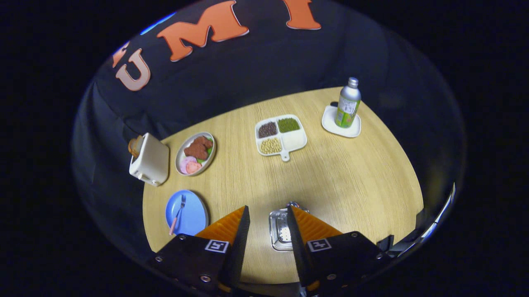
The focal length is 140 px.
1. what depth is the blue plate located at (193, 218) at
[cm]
Estimated at 32.8 centimetres.
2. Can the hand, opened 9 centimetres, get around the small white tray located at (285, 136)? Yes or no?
No.
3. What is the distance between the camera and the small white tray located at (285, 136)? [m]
0.398 metres.
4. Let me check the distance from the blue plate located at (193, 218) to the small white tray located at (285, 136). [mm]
About 409 millimetres apart.
